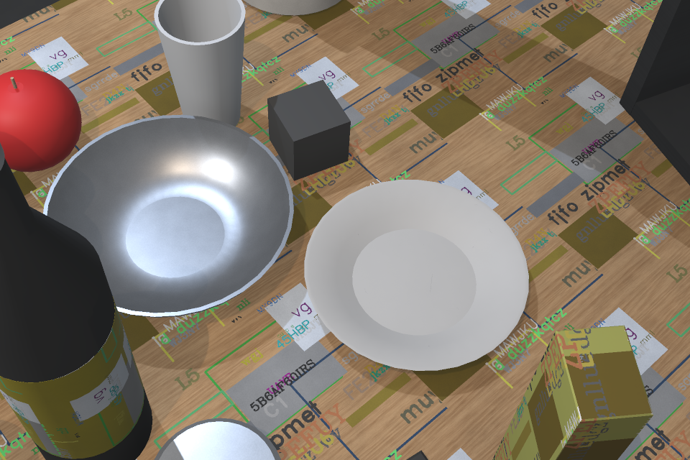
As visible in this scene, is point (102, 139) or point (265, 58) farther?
point (265, 58)

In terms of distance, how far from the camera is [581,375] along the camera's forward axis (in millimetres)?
430

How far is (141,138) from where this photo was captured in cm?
71.6

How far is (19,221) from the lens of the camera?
0.400 m

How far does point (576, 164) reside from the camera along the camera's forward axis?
2.482 feet

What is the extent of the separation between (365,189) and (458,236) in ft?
0.268

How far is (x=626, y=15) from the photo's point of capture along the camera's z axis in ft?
2.837

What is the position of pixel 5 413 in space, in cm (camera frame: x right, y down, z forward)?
(-23.1, 12.5, 61.1)

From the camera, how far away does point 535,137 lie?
0.772 metres

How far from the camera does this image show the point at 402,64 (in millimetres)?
815

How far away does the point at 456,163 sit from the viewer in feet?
2.467

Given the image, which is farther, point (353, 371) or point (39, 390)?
point (353, 371)

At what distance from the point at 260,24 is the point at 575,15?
0.989ft

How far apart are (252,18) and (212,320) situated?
12.68 inches

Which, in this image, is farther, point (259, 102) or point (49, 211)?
point (259, 102)

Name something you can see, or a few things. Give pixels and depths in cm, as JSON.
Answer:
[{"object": "cup", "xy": [205, 62], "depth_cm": 67.6}, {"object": "plate", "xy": [416, 274], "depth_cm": 68.3}]

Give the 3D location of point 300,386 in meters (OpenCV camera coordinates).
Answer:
(-0.031, 0.110, 0.631)

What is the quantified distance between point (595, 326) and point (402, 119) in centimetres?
24.2
